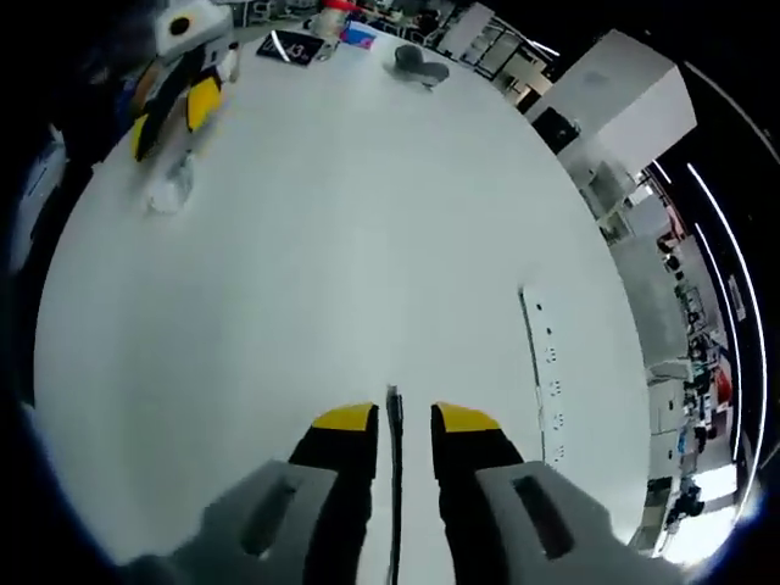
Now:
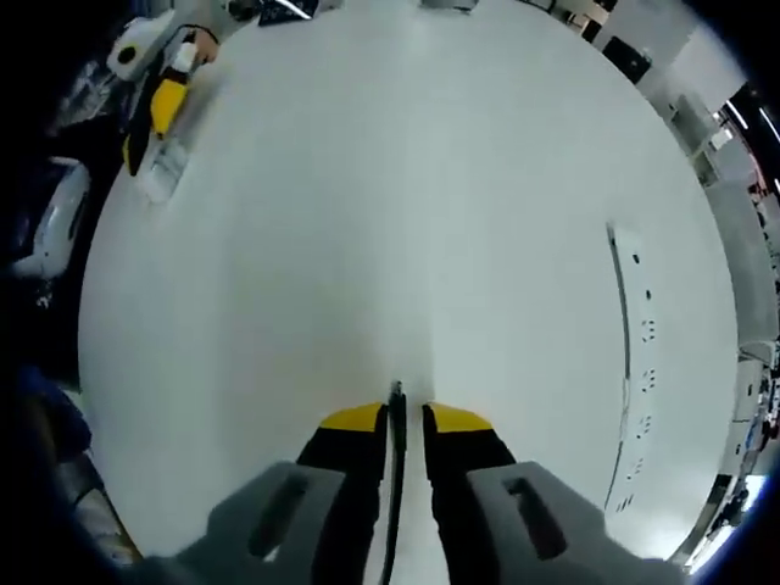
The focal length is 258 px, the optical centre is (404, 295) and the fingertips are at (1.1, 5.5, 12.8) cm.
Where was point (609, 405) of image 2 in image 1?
[526, 404]
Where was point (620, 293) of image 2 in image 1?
[527, 328]
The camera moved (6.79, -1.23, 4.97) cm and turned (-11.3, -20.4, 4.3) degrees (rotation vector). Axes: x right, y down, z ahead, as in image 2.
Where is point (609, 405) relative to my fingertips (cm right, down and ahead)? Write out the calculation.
Same point in image 1: (526, 404)
Lens distortion: too large to triangulate
Depth ≈ 13.3 cm
Right of the camera ≈ 15.3 cm
Down from the camera ≈ 8.2 cm
From the fingertips = (right, down, depth) - fingertips = (15.3, 8.2, 13.3) - (1.1, 5.5, 12.8) = (14.2, 2.7, 0.5) cm
Between the fingers? no
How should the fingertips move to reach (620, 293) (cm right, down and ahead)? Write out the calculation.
Same point in image 1: (527, 328)
Lens distortion: too large to triangulate
Depth ≈ 15.4 cm
Right of the camera ≈ 17.5 cm
Down from the camera ≈ -0.2 cm
From the fingertips = (right, down, depth) - fingertips = (17.5, -0.2, 15.4) - (1.1, 5.5, 12.8) = (16.4, -5.7, 2.6) cm
Between the fingers? no
